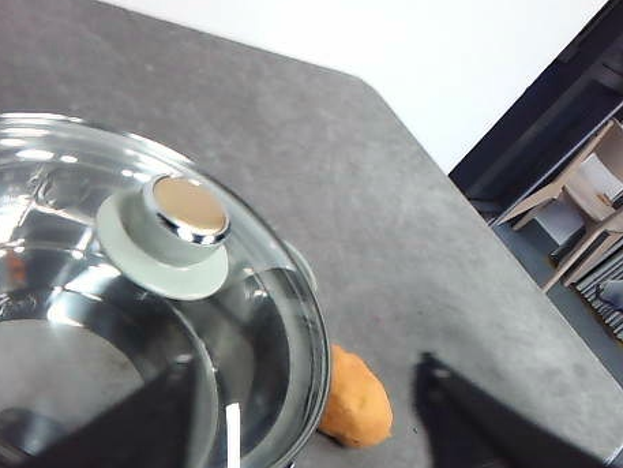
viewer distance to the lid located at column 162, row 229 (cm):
28
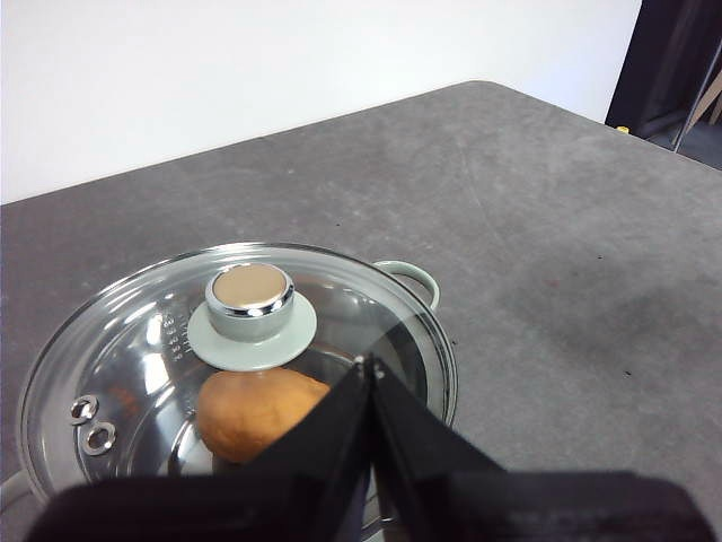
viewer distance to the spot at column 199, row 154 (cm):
80
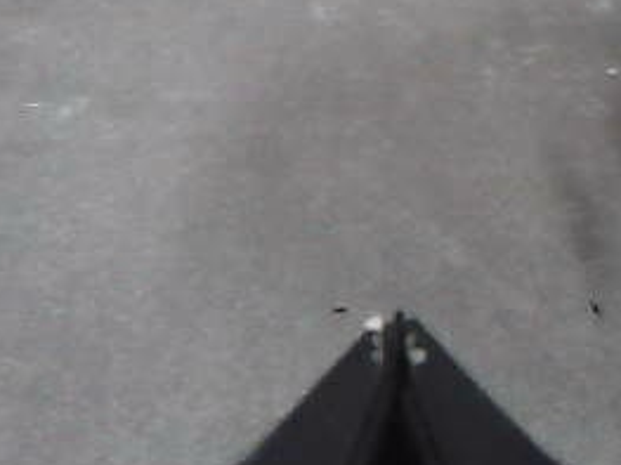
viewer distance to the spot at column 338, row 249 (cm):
33
